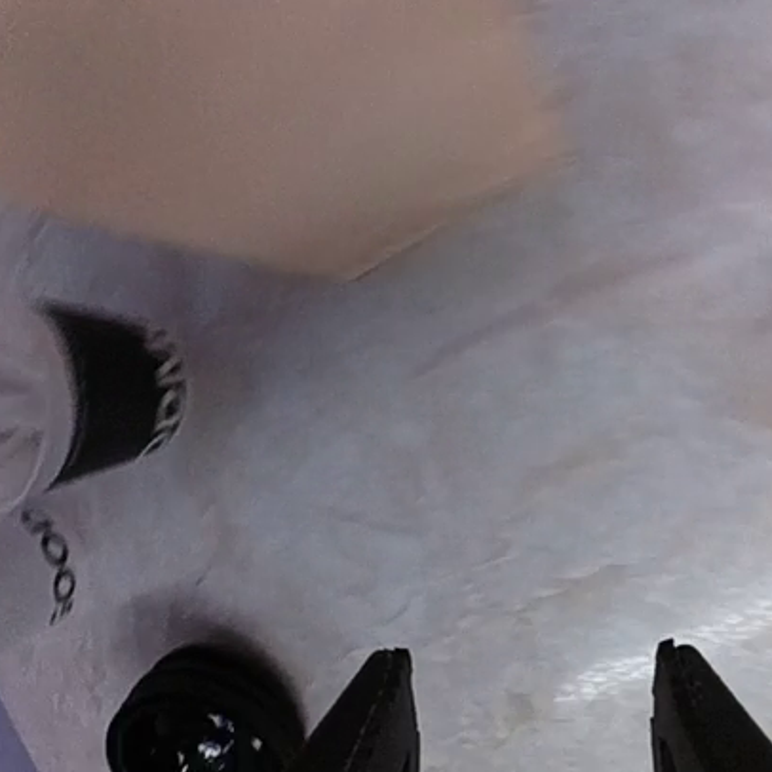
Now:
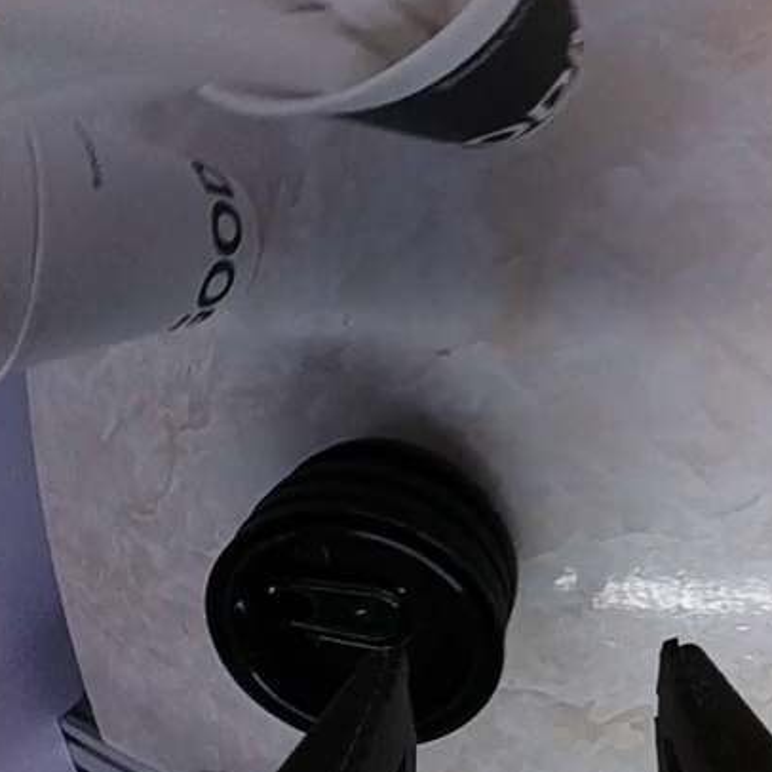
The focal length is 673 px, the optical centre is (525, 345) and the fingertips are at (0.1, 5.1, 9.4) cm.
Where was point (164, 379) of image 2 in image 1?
[72, 656]
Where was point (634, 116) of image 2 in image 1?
[230, 392]
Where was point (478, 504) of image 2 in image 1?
[250, 672]
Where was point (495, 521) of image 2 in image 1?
[266, 678]
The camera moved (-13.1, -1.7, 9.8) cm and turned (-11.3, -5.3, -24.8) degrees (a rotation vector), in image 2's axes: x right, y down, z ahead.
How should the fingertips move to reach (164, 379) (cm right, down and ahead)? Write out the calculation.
Match in image 1: (72, 656)
Lens distortion: too large to triangulate
Depth by eye ≈ 26.6 cm
Right of the camera ≈ -15.8 cm
Down from the camera ≈ 1.5 cm
Offset = (right, down, depth) − fingertips = (-15.8, 1.5, 26.6) − (0.1, 5.1, 9.4) = (-15.9, -3.6, 17.2) cm
Between the fingers? no
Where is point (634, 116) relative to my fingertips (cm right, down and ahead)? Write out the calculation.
Match in image 1: (230, 392)
Lens distortion: too large to triangulate
Depth by eye ≈ 20.4 cm
Right of the camera ≈ 3.5 cm
Down from the camera ≈ -7.3 cm
Offset = (right, down, depth) − fingertips = (3.5, -7.3, 20.4) − (0.1, 5.1, 9.4) = (3.4, -12.4, 11.0) cm
Between the fingers? no
